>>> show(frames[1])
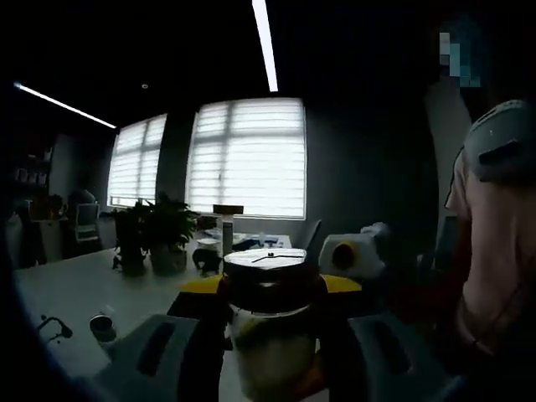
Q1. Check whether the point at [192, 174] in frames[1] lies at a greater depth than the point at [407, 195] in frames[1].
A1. yep

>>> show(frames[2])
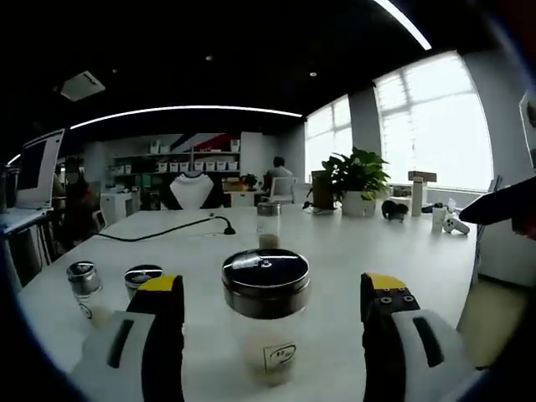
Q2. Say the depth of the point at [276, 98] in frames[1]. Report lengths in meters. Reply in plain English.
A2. The estimated depth of the point at [276, 98] in frames[1] from the camera is 2.37 m.

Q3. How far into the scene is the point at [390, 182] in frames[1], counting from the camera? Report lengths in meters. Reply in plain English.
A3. Along the camera's viewing axis, the point at [390, 182] in frames[1] is 1.94 m out.

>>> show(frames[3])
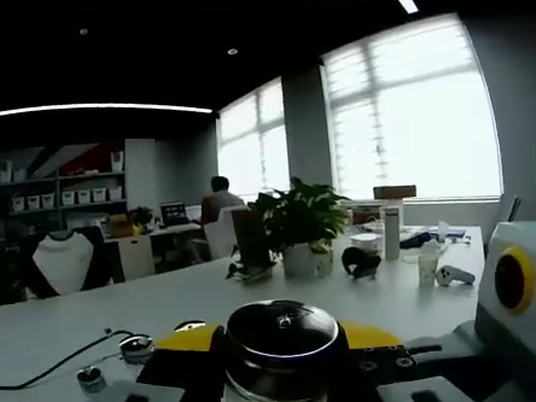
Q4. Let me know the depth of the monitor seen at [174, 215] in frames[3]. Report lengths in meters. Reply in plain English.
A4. From the look of it, the monitor seen at [174, 215] in frames[3] is 3.21 m from the camera.

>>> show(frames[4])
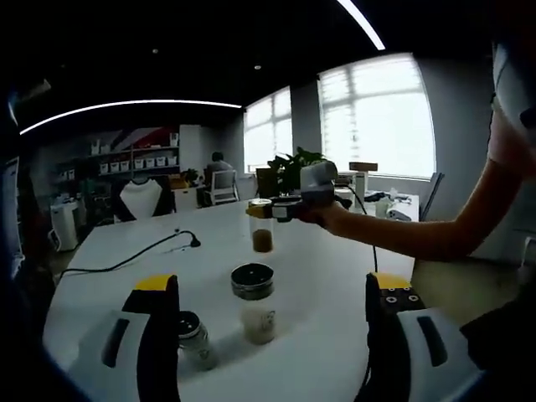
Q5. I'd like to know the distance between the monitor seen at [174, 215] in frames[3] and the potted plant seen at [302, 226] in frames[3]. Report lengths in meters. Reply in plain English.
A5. A straight line from the monitor seen at [174, 215] in frames[3] to the potted plant seen at [302, 226] in frames[3] would be 2.68 m long.

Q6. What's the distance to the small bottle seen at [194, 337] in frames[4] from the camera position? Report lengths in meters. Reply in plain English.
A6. Seen from the camera, the small bottle seen at [194, 337] in frames[4] lies at a depth of 0.13 m.

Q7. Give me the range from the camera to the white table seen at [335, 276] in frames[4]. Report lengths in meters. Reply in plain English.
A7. Measured from the camera, the white table seen at [335, 276] in frames[4] is 0.37 m away.

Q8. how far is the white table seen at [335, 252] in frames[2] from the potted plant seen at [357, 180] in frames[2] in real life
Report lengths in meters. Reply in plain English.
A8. The distance separating the potted plant seen at [357, 180] in frames[2] and the white table seen at [335, 252] in frames[2] is roughly 0.55 m.

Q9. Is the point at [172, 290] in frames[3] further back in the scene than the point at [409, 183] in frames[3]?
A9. nope

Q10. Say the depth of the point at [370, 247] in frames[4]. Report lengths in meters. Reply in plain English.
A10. Relative to the camera, the point at [370, 247] in frames[4] sits at a depth of 0.49 m.

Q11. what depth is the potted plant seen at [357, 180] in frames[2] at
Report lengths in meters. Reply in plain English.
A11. The camera is separated from the potted plant seen at [357, 180] in frames[2] by 0.82 m.

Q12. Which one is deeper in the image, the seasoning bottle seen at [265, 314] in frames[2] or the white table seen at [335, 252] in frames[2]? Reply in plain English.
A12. Of the two, the white table seen at [335, 252] in frames[2] and the seasoning bottle seen at [265, 314] in frames[2], the farther is the white table.

